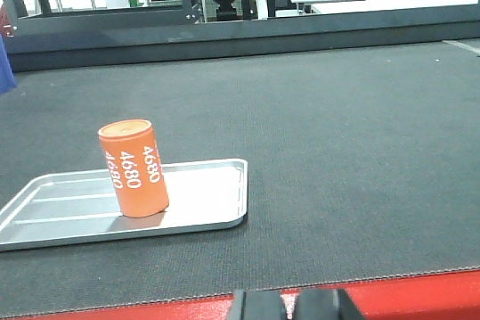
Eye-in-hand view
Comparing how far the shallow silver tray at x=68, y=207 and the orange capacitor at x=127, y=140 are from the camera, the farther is the shallow silver tray.
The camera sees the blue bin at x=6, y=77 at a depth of 88.5 centimeters.
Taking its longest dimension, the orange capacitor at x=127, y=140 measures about 8.9 centimeters.
